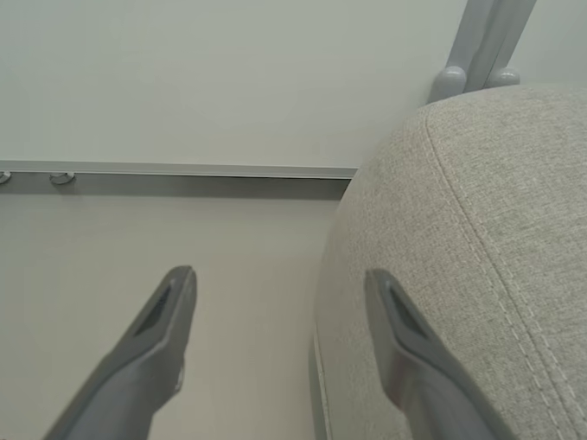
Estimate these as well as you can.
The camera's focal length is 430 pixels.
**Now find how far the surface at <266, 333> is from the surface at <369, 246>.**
29.1 cm

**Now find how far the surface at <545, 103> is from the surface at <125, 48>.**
43.6 cm

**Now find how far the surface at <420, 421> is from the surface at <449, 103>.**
25.4 cm

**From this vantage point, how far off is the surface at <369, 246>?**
25.8 cm

